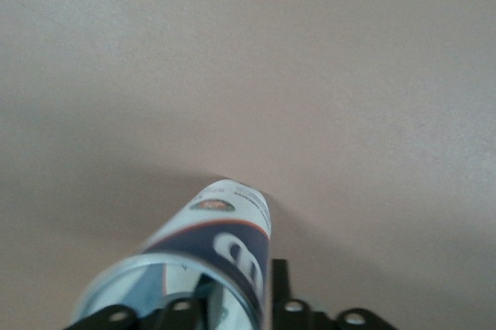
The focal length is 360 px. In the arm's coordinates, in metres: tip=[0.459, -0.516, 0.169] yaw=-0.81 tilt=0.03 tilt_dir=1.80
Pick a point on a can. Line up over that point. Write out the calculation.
Can: at (221, 231)
Going straight down, the gripper lands at: (246, 294)
Error right in the picture ≈ -0.013 m
Error up in the picture ≈ 0.025 m
Picture right, in the arm's axes = (cos(yaw), sin(yaw)) = (cos(-0.81), sin(-0.81)) = (0.689, -0.724)
Picture up, in the arm's axes = (-sin(yaw), cos(yaw)) = (0.724, 0.689)
Move = error right × picture right + error up × picture up = -0.013 × (0.689, -0.724) + 0.025 × (0.724, 0.689) = (0.009, 0.027) m
Target = tip + move = (0.459, -0.516) + (0.009, 0.027) = (0.468, -0.489) m
Length of the move = √(0.009² + 0.027²) = 0.028 m
Already lined up (within 0.02 m)? 0.028 ≥ 0.02, so no
